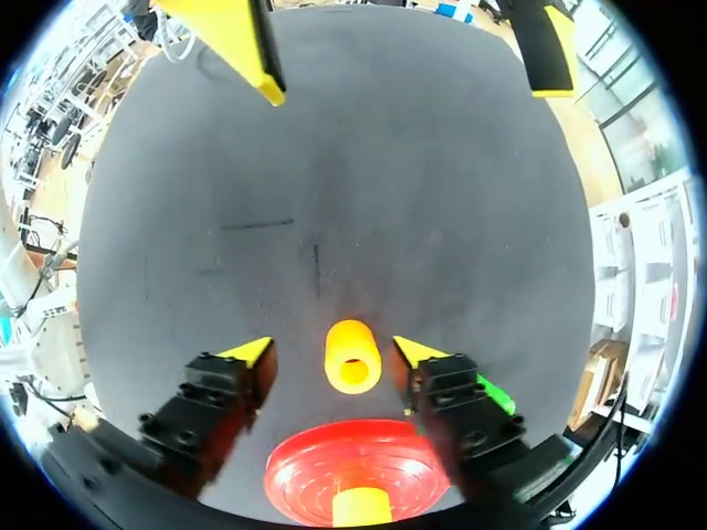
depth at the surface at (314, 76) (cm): 17.3
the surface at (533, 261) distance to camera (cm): 15.7
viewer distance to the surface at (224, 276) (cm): 15.7
